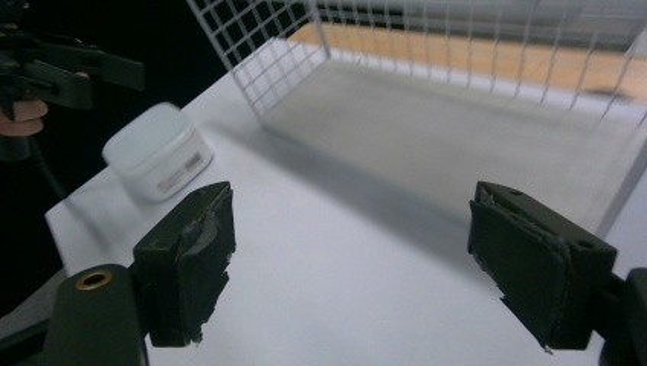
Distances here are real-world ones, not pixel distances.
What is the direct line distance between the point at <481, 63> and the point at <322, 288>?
31.4 centimeters.

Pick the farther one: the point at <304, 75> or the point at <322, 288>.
The point at <304, 75>.

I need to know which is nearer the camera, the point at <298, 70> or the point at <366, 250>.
The point at <366, 250>.

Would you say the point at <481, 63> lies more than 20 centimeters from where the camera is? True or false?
True.

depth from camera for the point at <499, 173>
29.0 centimeters.

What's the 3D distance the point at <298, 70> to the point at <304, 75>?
2.1 centimeters.

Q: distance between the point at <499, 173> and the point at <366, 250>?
13.6 centimeters.

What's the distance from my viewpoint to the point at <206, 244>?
7.6 centimeters.

